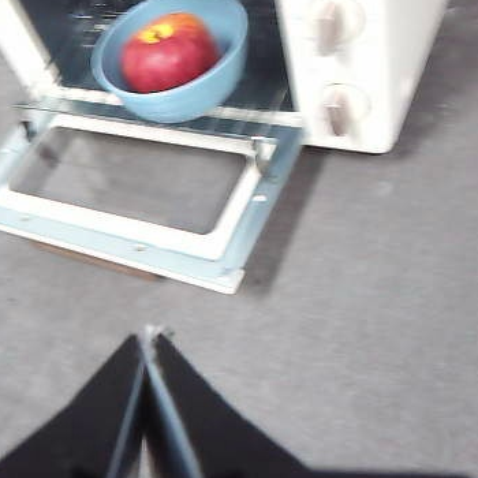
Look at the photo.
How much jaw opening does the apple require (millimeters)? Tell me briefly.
Around 71mm, I'd say.
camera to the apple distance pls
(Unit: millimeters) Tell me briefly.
Depth: 447mm.
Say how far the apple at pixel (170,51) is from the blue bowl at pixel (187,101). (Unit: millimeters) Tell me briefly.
It's about 39mm.
